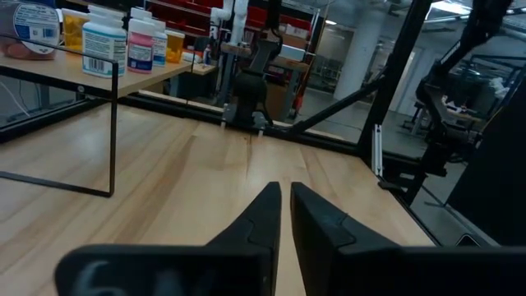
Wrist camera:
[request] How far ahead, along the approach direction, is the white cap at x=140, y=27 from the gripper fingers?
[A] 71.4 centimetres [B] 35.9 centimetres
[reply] B
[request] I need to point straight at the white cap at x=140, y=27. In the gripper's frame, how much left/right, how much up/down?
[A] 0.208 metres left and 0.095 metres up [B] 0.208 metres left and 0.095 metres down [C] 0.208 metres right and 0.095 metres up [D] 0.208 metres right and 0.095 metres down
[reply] A
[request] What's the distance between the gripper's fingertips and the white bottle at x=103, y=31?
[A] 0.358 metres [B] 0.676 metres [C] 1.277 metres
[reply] A
